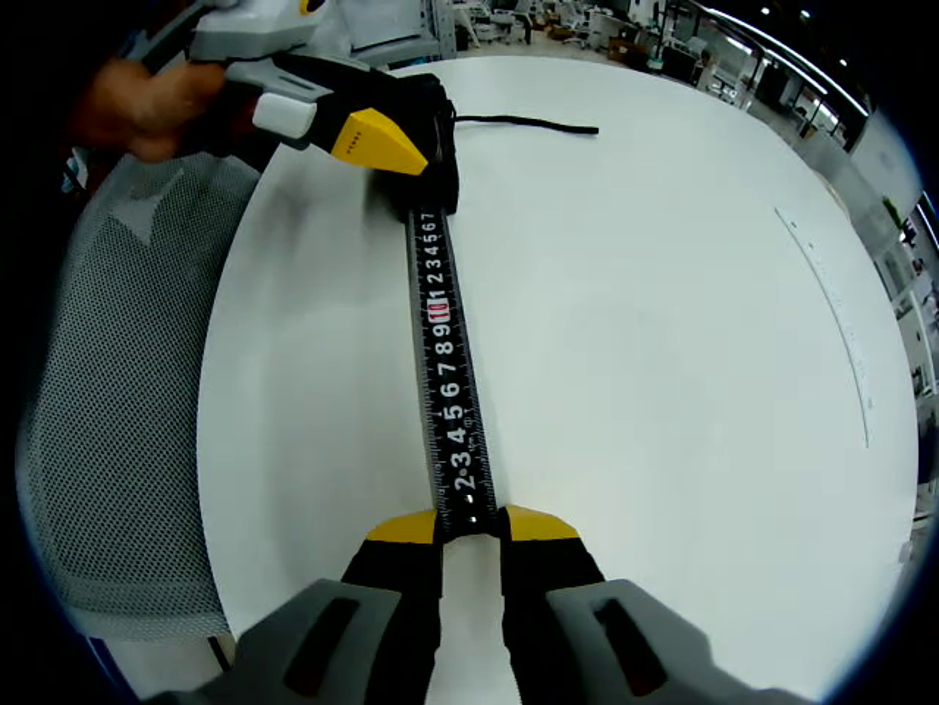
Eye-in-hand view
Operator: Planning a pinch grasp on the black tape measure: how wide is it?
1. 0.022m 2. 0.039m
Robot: 1.
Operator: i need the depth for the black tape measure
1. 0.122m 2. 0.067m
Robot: 1.
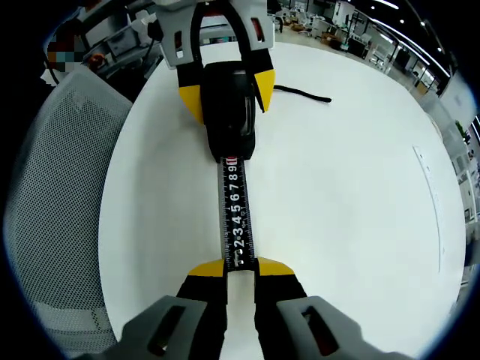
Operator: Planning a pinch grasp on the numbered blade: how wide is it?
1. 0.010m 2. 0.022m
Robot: 2.
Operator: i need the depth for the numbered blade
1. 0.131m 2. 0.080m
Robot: 1.
